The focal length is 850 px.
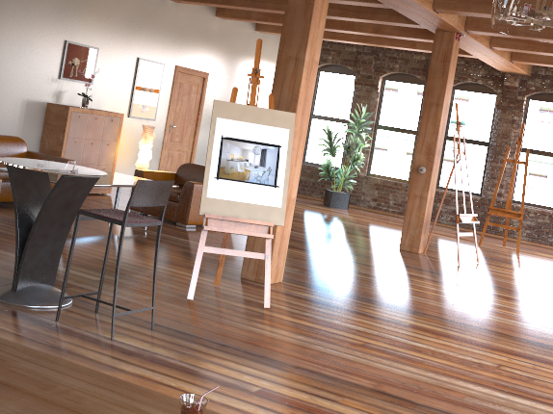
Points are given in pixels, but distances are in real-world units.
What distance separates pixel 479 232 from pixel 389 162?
7.59ft

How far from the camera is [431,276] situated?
9.87m

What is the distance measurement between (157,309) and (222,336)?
681 mm

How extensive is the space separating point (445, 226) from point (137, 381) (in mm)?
12476

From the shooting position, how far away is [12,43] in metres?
10.9

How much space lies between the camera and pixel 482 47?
41.4 ft

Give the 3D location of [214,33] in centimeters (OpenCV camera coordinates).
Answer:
(-110, -308, 1497)

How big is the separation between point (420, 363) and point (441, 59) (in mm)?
6507

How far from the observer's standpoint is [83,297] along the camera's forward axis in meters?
6.25

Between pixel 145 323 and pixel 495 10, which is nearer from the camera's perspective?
pixel 495 10

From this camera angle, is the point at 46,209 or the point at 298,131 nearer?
the point at 46,209

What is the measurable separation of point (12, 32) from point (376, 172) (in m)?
8.51

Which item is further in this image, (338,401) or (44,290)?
(44,290)

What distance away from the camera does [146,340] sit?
543 cm

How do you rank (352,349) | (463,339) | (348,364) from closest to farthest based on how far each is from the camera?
(348,364) → (352,349) → (463,339)

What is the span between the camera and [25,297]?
19.0 feet

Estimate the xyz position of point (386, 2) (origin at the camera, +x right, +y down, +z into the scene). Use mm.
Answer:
(1307, -2423, 9906)

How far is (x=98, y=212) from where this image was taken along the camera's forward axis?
18.1 feet

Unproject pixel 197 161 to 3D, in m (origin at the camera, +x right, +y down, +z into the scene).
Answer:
(-1.42, -0.82, 15.32)

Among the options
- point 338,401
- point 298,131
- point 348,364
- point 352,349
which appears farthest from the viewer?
point 298,131

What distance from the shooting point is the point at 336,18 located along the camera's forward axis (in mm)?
12441

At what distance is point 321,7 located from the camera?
7.68m

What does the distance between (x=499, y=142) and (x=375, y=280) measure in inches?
311
